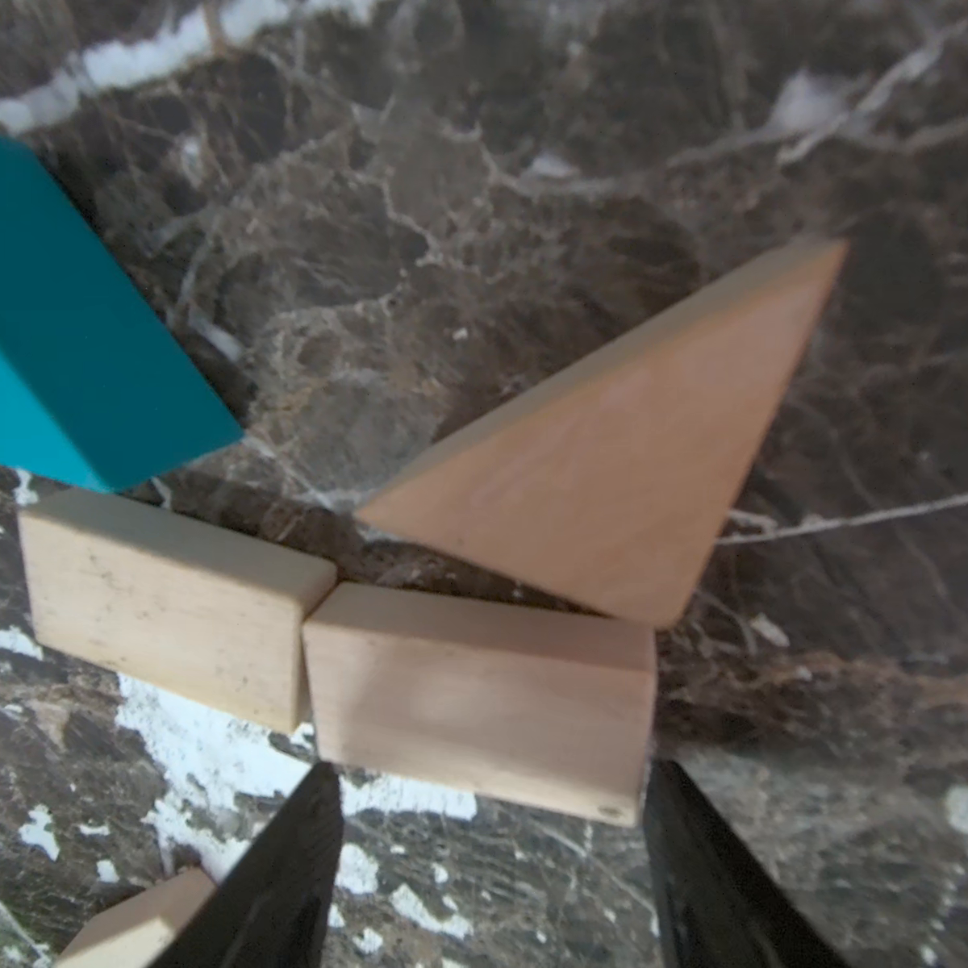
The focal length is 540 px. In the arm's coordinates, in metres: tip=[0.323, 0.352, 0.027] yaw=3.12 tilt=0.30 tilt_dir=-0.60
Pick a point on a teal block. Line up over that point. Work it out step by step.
Teal block: pixel (31, 368)
Where the gripper would land: (493, 795)
Error right in the image ~ -0.061 m
Error up in the image ~ 0.069 m
Image right, in the arm's axes = (cos(yaw), sin(yaw)) = (cos(3.12), sin(3.12)) = (-1.000, 0.022)
Image up, in the arm's axes = (-sin(yaw), cos(yaw)) = (-0.022, -1.000)
Move = error right * image right + error up * image up = -0.061 * (-1.000, 0.022) + 0.069 * (-0.022, -1.000) = (0.059, -0.070) m
Goal = tip + move = (0.323, 0.352) + (0.059, -0.070) = (0.382, 0.282) m
Length of the move = sqrt(0.059**2 + (-0.070)**2) = 0.092 m
Lined up before the move (within 0.02 m)? 0.092 >= 0.02, so no
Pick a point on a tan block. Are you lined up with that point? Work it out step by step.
Tan block: pixel (170, 599)
Where the gripper would land: (493, 795)
Error right in the image ~ -0.062 m
Error up in the image ~ 0.029 m
Image right, in the arm's axes = (cos(yaw), sin(yaw)) = (cos(3.12), sin(3.12)) = (-1.000, 0.022)
Image up, in the arm's axes = (-sin(yaw), cos(yaw)) = (-0.022, -1.000)
Move = error right * image right + error up * image up = -0.062 * (-1.000, 0.022) + 0.029 * (-0.022, -1.000) = (0.061, -0.030) m
Goal = tip + move = (0.323, 0.352) + (0.061, -0.030) = (0.384, 0.322) m
Length of the move = sqrt(0.061**2 + (-0.030)**2) = 0.068 m
Lined up (within 0.02 m)? 0.068 >= 0.02, so no
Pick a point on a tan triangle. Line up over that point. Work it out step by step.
Tan triangle: pixel (579, 492)
Where the gripper would land: (493, 795)
Error right in the image ~ 0.014 m
Error up in the image ~ 0.058 m
Image right, in the arm's axes = (cos(yaw), sin(yaw)) = (cos(3.12), sin(3.12)) = (-1.000, 0.022)
Image up, in the arm's axes = (-sin(yaw), cos(yaw)) = (-0.022, -1.000)
Move = error right * image right + error up * image up = 0.014 * (-1.000, 0.022) + 0.058 * (-0.022, -1.000) = (-0.015, -0.058) m
Goal = tip + move = (0.323, 0.352) + (-0.015, -0.058) = (0.308, 0.294) m
Length of the move = sqrt((-0.015)**2 + (-0.058)**2) = 0.060 m
Lined up before the move (within 0.02 m)? 0.060 >= 0.02, so no
